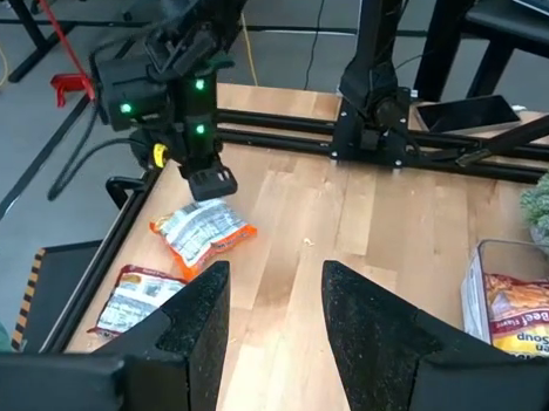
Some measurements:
**Question:** How far away from the viewer does the spot at (x=374, y=278) sit? Use a full sentence.
**Answer:** The spot at (x=374, y=278) lies at roughly 22.0 inches from the camera.

**Question:** Compute the norm of the vector from the orange packet at (x=202, y=233) to the spot at (x=326, y=151). Use a full sentence.
**Answer:** The distance of the orange packet at (x=202, y=233) from the spot at (x=326, y=151) is about 10.9 inches.

**Question:** How much distance separates the camera from the orange packet at (x=202, y=233)? Use a full sentence.
**Answer:** The distance from the camera to the orange packet at (x=202, y=233) is 22.3 inches.

**Question:** What's the range from the camera to the spot at (x=326, y=151)? Use a full sentence.
**Answer:** Measured from the camera, the spot at (x=326, y=151) is 27.4 inches away.

**Question:** What is the distance between the camera and the spot at (x=29, y=341)? Use a full sentence.
**Answer:** The camera depth at the spot at (x=29, y=341) is 49.0 inches.

**Question:** Out of the spot at (x=434, y=265) and the spot at (x=9, y=67), which one is the farther away? Use a full sentence.
**Answer:** In this photo, of the spot at (x=434, y=265) and the spot at (x=9, y=67), the more distant one is the spot at (x=9, y=67).

**Question:** Can you see whether the spot at (x=440, y=73) or the spot at (x=428, y=213) is farther from the camera? Use a full sentence.
**Answer:** Comparing the spot at (x=428, y=213) and the spot at (x=440, y=73), the more distant object is the spot at (x=440, y=73).

